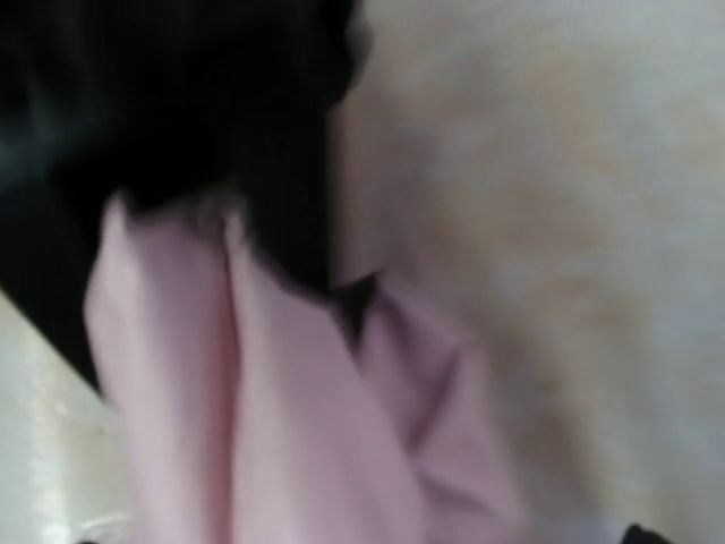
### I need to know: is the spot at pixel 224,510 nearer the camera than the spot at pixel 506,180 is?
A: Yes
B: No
A

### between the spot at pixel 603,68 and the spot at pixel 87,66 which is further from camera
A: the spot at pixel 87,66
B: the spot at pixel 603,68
B

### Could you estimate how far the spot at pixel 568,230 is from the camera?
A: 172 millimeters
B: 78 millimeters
A

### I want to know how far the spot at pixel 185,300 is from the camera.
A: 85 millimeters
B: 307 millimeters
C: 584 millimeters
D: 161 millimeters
A

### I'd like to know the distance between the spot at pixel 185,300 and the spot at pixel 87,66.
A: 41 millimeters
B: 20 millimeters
A

